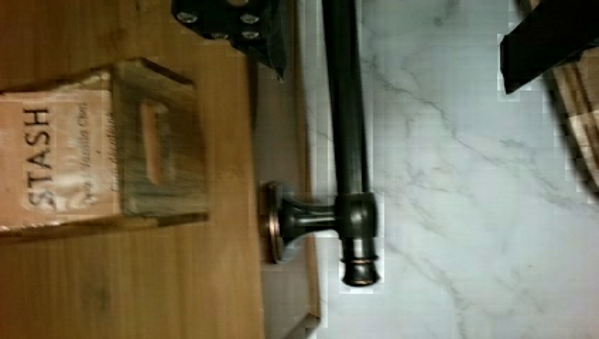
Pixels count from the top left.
> Please report the distance between the lens and the spot at pixel (471, 67).
32.7 centimeters.
> Please report the distance between the lens and the spot at pixel (335, 262).
34.9 centimeters.
> Please report the distance between the lens and the spot at pixel (211, 301).
24.0 centimeters.
> Please report the distance between the lens and the spot at pixel (147, 68).
20.3 centimeters.
